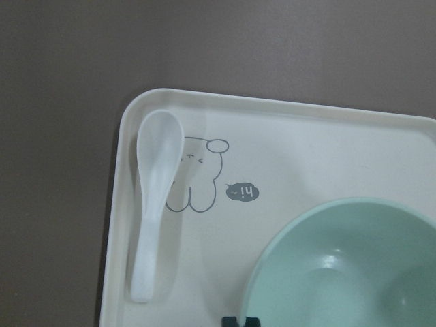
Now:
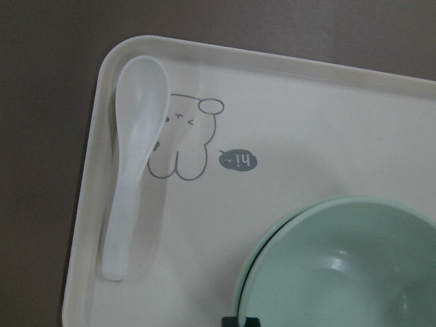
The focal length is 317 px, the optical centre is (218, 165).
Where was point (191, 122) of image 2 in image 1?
[201, 160]
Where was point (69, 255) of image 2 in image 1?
[101, 282]
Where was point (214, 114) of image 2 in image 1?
[220, 153]
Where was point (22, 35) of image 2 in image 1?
[48, 89]
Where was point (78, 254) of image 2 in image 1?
[110, 282]
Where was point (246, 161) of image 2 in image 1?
[250, 193]
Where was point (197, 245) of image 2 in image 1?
[210, 268]
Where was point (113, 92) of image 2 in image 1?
[133, 138]
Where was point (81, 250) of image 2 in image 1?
[112, 278]
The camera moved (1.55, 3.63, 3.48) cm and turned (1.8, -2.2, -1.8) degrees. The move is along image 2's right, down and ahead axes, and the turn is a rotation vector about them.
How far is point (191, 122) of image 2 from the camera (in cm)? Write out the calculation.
Match in image 1: (201, 160)
Lens distortion: small
With the camera's turn undone = (201, 160) rotated by (-1.8, 2.2, 1.8) degrees = (213, 170)
Disparity in y = 170 − 122 = 48 px
Pixels from centre = 170 − 165 = 5 px
Depth = (focal length × move down − pixels from centre × move ahead) / disparity = (317 × 3.63 − 5 × 3.48) / 48 = (1150.71 − 17.4) / 48 = 1133.31 / 48 = 23.6 cm
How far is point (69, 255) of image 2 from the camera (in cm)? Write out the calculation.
Match in image 1: (101, 282)
Lens distortion: small
With the camera's turn undone = (101, 282) rotated by (-1.8, 2.2, 1.8) degrees = (110, 288)
Disparity in x = 110 − 69 = 41 px
Pixels from centre = 110 − 218 = -108 px
Depth = (focal length × move right − pixels from centre × move ahead) / disparity = (317 × 1.55 − (-108) × 3.48) / 41 = (491.35 − (-375.84)) / 41 = 867.19 / 41 = 21.2 cm
